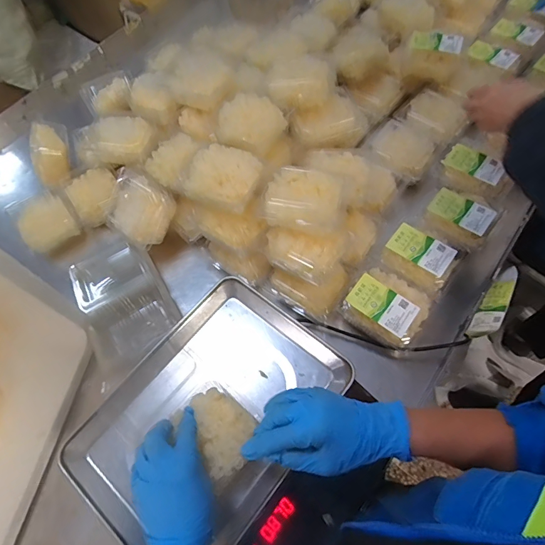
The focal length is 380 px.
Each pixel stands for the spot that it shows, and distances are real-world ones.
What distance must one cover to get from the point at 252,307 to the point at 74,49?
2025 millimetres

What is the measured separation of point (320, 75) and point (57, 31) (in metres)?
1.917

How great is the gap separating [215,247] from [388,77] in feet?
1.722

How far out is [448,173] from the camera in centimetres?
70.2

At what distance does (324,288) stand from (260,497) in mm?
310

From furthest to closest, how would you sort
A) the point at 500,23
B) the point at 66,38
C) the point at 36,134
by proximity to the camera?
the point at 66,38 → the point at 500,23 → the point at 36,134

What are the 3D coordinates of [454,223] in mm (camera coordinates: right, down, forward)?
(309, -82, 642)

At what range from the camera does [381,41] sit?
2.553 feet

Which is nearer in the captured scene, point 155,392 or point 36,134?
point 155,392

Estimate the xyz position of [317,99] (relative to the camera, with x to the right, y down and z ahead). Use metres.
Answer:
(0.082, -0.312, 0.685)

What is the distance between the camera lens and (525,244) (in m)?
1.111

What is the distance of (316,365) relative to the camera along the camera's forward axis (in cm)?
50.4

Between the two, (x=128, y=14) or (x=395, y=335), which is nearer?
(x=395, y=335)

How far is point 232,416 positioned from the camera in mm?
452

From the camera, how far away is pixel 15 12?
1346mm

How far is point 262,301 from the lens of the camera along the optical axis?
21.56 inches

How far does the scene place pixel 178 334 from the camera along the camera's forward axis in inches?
21.21

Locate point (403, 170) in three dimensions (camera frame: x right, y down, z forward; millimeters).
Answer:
(247, -192, 712)

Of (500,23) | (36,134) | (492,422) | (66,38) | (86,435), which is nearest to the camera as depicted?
(492,422)

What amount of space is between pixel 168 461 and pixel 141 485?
1.40 inches

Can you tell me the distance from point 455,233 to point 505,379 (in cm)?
92.3

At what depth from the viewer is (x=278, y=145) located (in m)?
0.681
